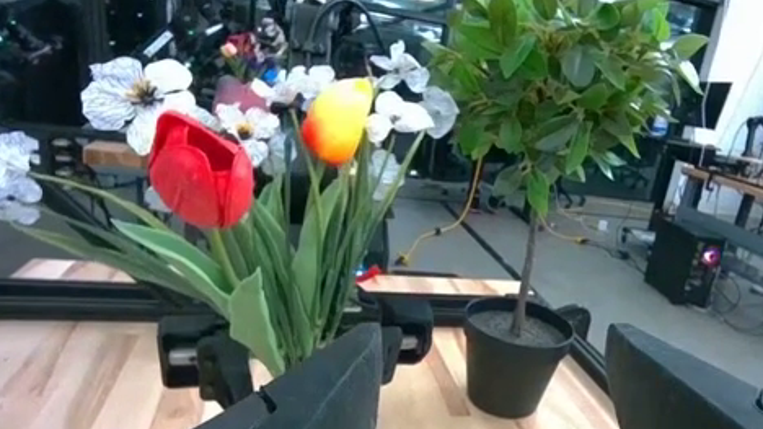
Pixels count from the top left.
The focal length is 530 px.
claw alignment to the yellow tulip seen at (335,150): left: 7.5 cm, then up: 1.2 cm
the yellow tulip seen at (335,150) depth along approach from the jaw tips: 18.5 cm
